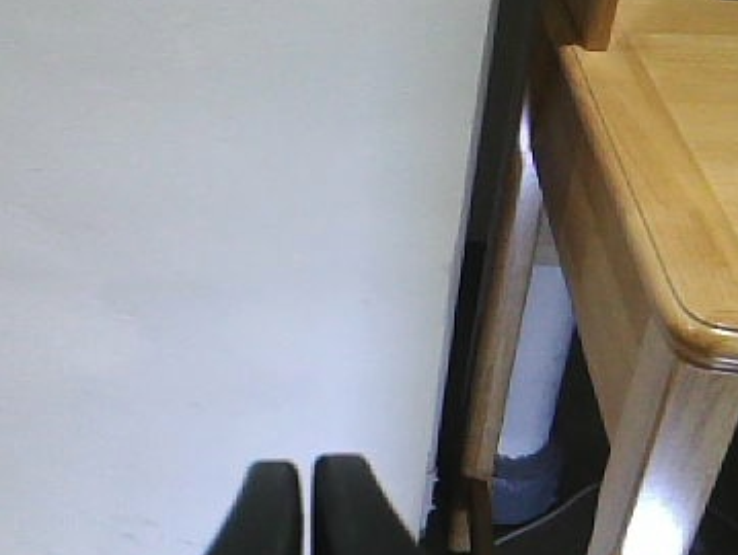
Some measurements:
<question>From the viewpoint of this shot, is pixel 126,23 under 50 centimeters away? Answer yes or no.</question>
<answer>no</answer>
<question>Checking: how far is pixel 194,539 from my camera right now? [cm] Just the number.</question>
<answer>98.2</answer>
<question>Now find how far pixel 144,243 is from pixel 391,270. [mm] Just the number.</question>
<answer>193</answer>
